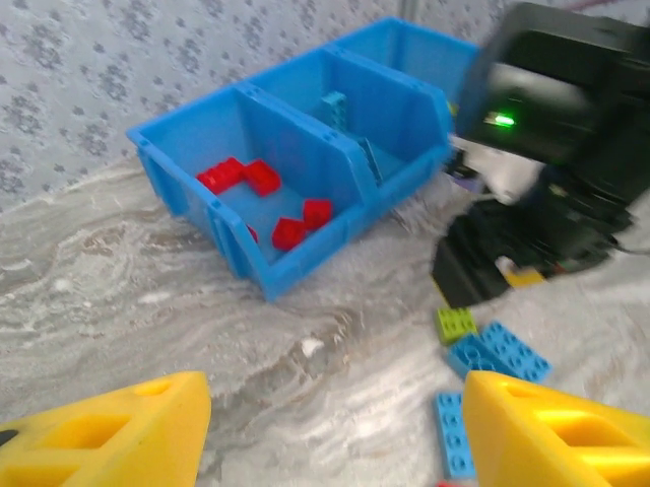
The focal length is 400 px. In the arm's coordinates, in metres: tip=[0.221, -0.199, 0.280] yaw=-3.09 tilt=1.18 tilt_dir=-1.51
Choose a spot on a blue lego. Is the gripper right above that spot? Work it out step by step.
Blue lego: at (529, 367)
Going straight down, the gripper lands: below the picture
Offset right in the picture ≈ 0.166 m
Offset up in the picture ≈ 0.121 m
Picture right, in the arm's axes = (cos(yaw), sin(yaw)) = (cos(-3.09), sin(-3.09)) = (-0.999, -0.052)
Picture up, in the arm's axes = (-sin(yaw), cos(yaw)) = (0.052, -0.999)
Move = offset right · picture right + offset up · picture up = 0.166 · (-0.999, -0.052) + 0.121 · (0.052, -0.999) = (-0.160, -0.130) m
New position = tip + move = (0.221, -0.199) + (-0.160, -0.130) = (0.061, -0.329) m
Distance to move = √((-0.160)² + (-0.130)²) = 0.206 m
Lined up (within 0.02 m)? 0.206 ≥ 0.02, so no
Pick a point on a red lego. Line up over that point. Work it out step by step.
Red lego: at (289, 232)
Going straight down, the gripper lands: below the picture
Offset right in the picture ≈ -0.058 m
Offset up in the picture ≈ 0.277 m
Picture right, in the arm's axes = (cos(yaw), sin(yaw)) = (cos(-3.09), sin(-3.09)) = (-0.999, -0.052)
Picture up, in the arm's axes = (-sin(yaw), cos(yaw)) = (0.052, -0.999)
Move = offset right · picture right + offset up · picture up = -0.058 · (-0.999, -0.052) + 0.277 · (0.052, -0.999) = (0.072, -0.274) m
New position = tip + move = (0.221, -0.199) + (0.072, -0.274) = (0.293, -0.473) m
Distance to move = √(0.072² + (-0.274)²) = 0.283 m
Already lined up (within 0.02 m)? 0.283 ≥ 0.02, so no
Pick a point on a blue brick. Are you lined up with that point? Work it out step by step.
Blue brick: at (470, 354)
Going straight down, the gripper lands: below the picture
Offset right in the picture ≈ 0.117 m
Offset up in the picture ≈ 0.134 m
Picture right, in the arm's axes = (cos(yaw), sin(yaw)) = (cos(-3.09), sin(-3.09)) = (-0.999, -0.052)
Picture up, in the arm's axes = (-sin(yaw), cos(yaw)) = (0.052, -0.999)
Move = offset right · picture right + offset up · picture up = 0.117 · (-0.999, -0.052) + 0.134 · (0.052, -0.999) = (-0.110, -0.140) m
New position = tip + move = (0.221, -0.199) + (-0.110, -0.140) = (0.111, -0.339) m
Distance to move = √((-0.110)² + (-0.140)²) = 0.178 m
Lined up (within 0.02 m)? 0.178 ≥ 0.02, so no
